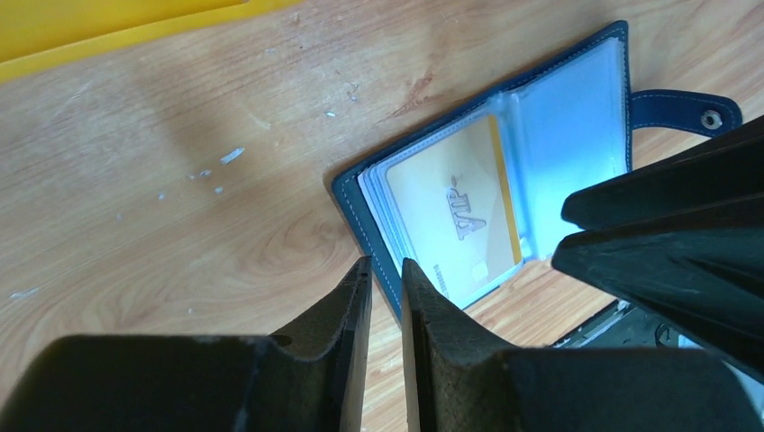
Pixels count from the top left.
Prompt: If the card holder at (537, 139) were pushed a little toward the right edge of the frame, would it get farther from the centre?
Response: Yes.

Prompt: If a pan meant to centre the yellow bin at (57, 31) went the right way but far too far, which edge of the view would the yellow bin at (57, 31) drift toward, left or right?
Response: Right.

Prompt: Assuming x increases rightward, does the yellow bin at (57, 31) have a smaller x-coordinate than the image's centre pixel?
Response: Yes.

